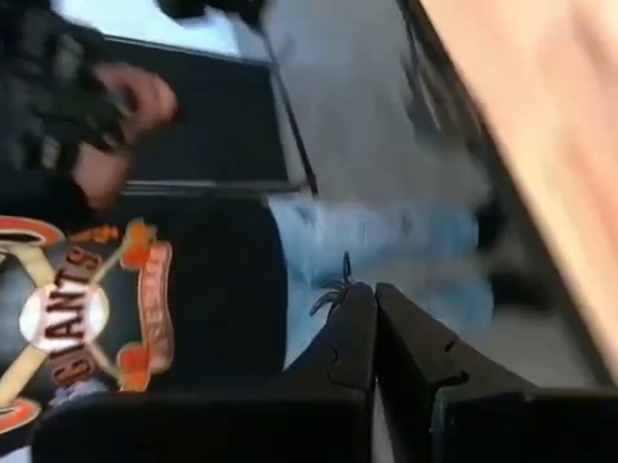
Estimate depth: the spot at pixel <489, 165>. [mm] 323 mm.
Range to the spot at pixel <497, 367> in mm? 62 mm.
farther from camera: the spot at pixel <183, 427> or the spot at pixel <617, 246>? The spot at pixel <617, 246>.
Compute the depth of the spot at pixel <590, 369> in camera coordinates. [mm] 258 mm.
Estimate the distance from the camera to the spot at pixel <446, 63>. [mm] 360 mm.
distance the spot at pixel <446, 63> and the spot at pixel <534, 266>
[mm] 193 mm.
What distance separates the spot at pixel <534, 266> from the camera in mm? 292 mm.
